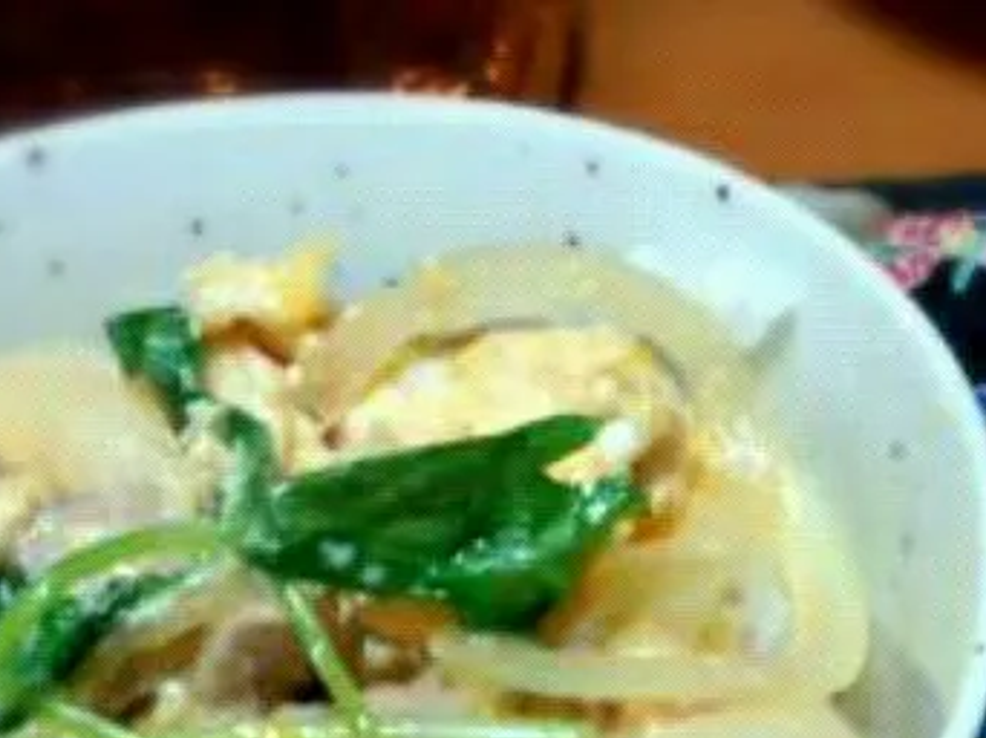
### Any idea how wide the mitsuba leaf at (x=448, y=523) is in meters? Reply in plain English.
0.017 m

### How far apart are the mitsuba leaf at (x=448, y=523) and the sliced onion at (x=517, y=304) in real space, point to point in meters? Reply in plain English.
I get 0.046 m.

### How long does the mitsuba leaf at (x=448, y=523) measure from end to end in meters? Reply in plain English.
around 0.039 m

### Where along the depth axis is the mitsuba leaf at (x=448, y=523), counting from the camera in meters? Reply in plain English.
Its depth is about 0.363 m.

